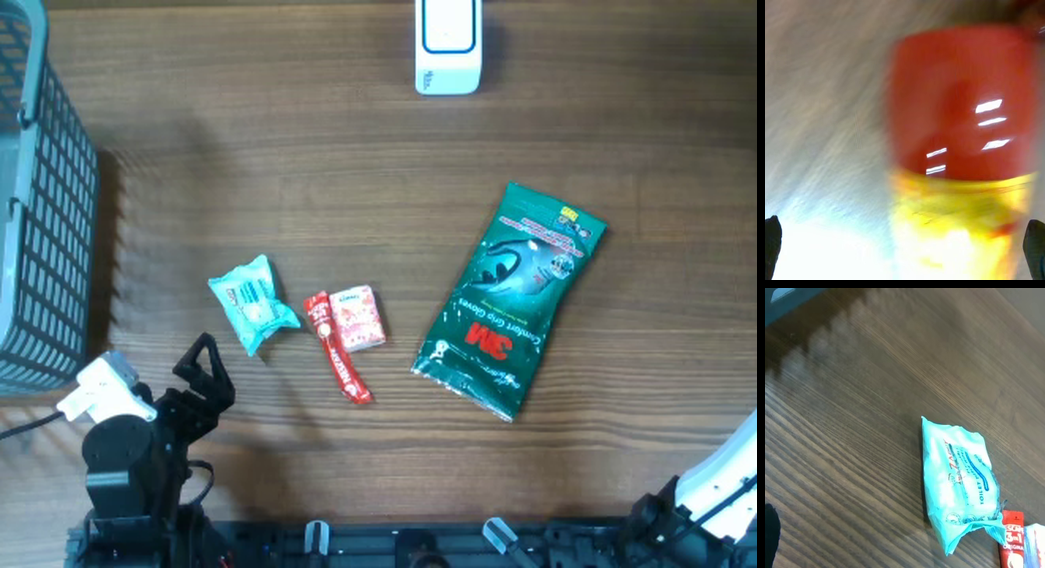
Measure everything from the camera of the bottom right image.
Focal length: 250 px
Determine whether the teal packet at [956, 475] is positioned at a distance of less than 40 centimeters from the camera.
Yes.
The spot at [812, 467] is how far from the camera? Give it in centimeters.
19.4 centimeters.
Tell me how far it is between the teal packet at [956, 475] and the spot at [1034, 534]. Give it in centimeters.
12.3 centimeters.
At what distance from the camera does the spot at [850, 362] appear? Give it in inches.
9.9 inches.
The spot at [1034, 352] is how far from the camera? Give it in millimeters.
485 millimeters.
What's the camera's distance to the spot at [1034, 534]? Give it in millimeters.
252 millimeters.
